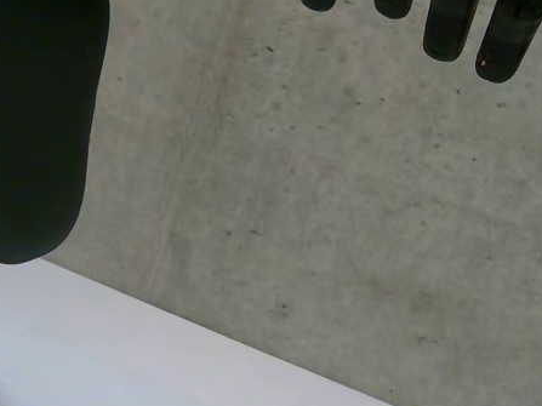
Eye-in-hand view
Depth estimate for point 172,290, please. 75.2 cm
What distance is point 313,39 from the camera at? 65.3 cm
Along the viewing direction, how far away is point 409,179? 64.4 cm
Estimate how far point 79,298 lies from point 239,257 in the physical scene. 24.2 cm
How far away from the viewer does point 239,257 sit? 71.9 cm
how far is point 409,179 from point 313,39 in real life 23.5 cm
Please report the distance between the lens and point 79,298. 72.0 cm
